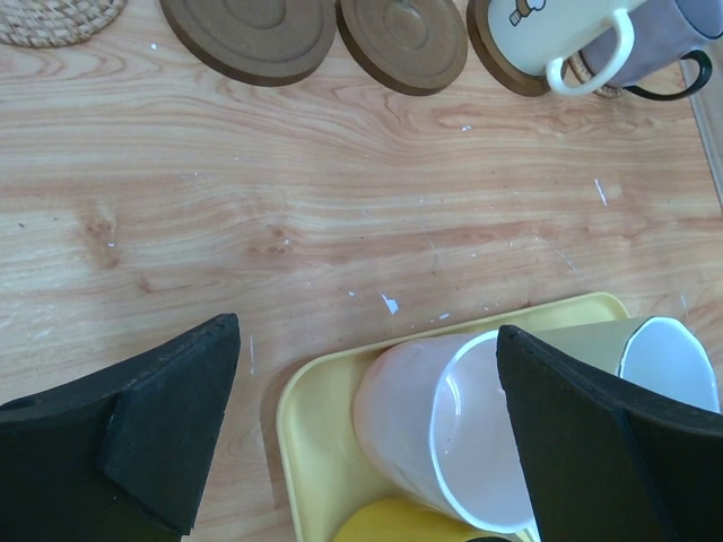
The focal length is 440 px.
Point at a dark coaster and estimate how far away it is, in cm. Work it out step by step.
Position in the image: (262, 42)
Opposite edges: (183, 42), (331, 42)
Size in the image = 331 - 183 = 148 px
Real size ~ 9.3 cm
Depth = focal length * real size / size in the image = 440 * 9.3 / 148 = 27.6 cm
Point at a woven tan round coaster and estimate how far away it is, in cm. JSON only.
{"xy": [31, 23], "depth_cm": 22.1}
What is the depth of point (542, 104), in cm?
39.3
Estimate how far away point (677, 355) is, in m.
0.237
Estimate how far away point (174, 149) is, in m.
0.245
